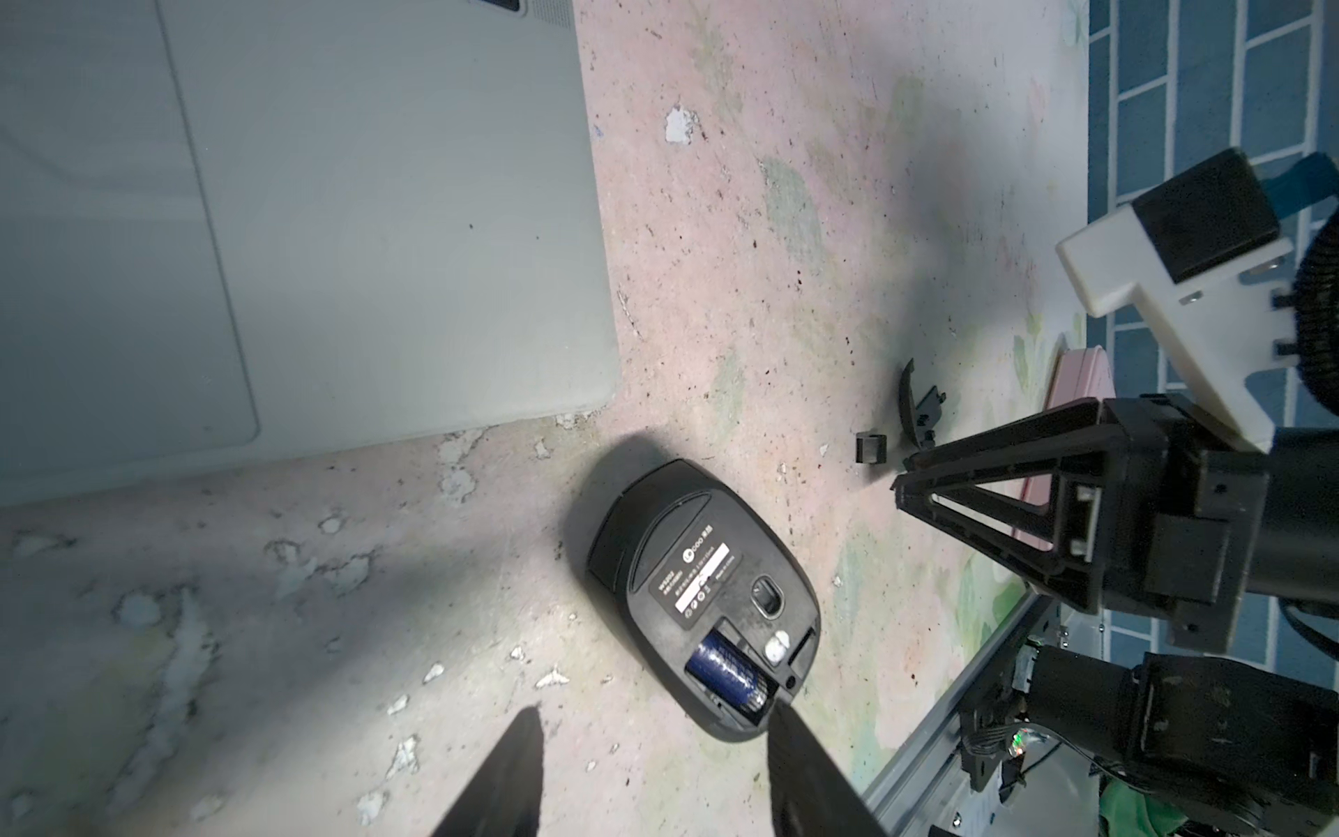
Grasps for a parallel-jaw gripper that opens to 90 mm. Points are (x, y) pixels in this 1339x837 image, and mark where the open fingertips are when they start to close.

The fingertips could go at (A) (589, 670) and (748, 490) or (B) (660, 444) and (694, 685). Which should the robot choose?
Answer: A

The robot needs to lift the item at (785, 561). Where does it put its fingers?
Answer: [[686, 727], [695, 445]]

